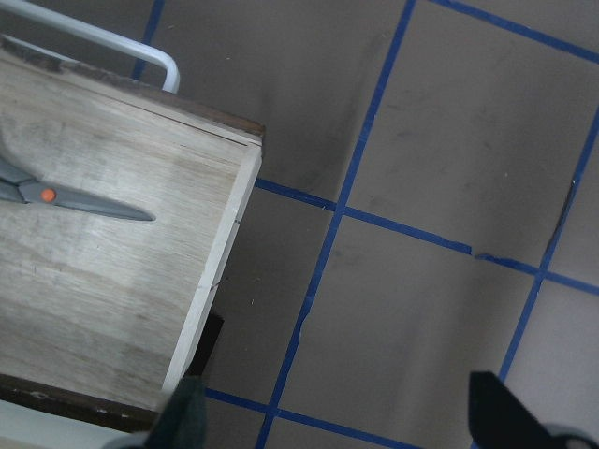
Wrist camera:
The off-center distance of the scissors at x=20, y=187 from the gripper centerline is 23.2 cm left.
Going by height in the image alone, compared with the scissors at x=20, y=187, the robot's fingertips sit lower.
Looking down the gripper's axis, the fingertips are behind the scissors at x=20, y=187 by 18.1 cm.
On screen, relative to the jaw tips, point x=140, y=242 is higher.
